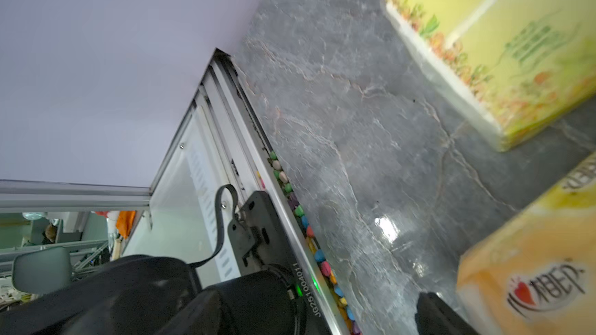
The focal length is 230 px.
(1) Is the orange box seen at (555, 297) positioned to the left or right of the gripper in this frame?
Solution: right
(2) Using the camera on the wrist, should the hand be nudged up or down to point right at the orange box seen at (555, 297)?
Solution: up
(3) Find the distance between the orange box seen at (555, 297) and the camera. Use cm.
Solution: 8.3 cm
